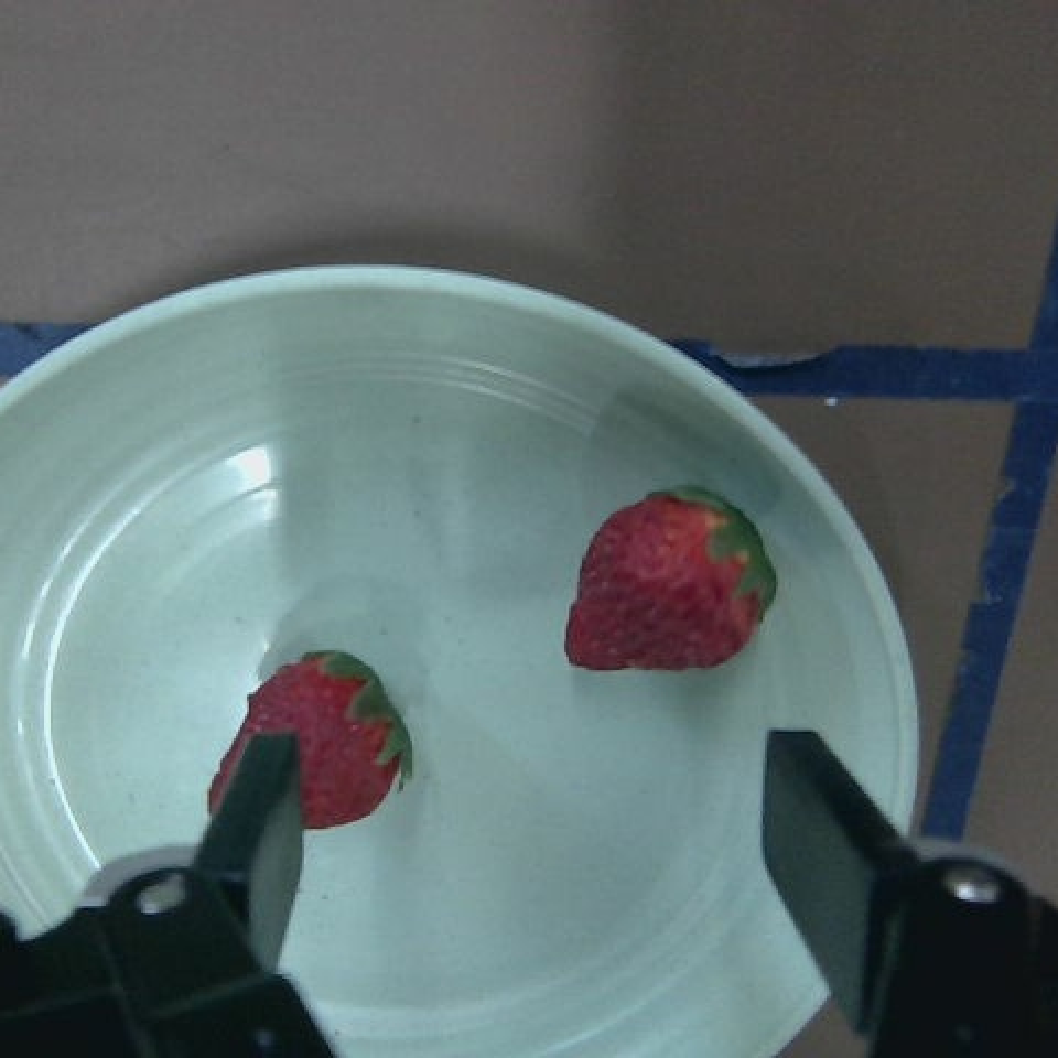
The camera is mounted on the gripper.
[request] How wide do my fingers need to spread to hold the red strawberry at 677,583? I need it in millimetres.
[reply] Best guess: 34 mm.
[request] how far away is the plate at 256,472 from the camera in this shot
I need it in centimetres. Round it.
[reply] 19 cm or so.
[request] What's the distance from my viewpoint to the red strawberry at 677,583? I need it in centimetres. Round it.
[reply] Estimated at 17 cm.
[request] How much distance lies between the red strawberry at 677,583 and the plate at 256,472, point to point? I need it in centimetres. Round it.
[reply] The distance is about 8 cm.
